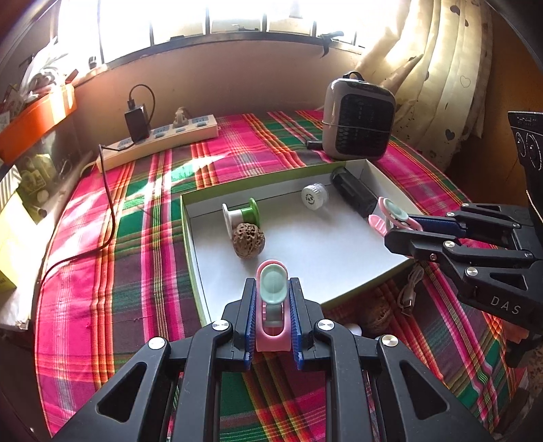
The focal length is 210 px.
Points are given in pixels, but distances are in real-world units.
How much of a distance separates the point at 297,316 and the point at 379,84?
610mm

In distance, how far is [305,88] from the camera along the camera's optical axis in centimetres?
49.6

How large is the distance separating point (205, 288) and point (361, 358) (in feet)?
0.454

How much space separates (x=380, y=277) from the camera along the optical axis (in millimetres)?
146

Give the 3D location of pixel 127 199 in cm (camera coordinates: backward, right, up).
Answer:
(-24.6, -20.2, 3.3)

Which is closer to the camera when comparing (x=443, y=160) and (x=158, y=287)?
(x=158, y=287)

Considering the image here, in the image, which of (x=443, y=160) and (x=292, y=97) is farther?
(x=443, y=160)

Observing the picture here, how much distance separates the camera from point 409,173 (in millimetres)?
319

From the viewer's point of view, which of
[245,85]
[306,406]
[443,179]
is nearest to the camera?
[306,406]

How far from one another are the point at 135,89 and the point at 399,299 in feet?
2.070

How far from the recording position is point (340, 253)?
197 mm

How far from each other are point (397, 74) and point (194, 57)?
0.519m

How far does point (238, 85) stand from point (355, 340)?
1.822ft

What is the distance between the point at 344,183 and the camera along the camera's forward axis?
23.7cm

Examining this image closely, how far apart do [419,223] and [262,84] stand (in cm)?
50.4

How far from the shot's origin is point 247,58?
1.327 feet

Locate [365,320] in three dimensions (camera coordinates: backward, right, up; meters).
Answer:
(-0.134, 0.071, -0.074)

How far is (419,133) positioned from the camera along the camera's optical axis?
1.889ft

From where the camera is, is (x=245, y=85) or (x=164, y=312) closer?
(x=164, y=312)

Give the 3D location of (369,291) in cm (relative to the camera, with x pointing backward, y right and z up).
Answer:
(-16.8, 8.9, -6.4)

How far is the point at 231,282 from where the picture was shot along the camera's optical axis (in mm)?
172

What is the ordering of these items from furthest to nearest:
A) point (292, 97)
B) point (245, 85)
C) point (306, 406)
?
1. point (292, 97)
2. point (245, 85)
3. point (306, 406)

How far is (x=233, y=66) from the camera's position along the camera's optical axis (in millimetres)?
411
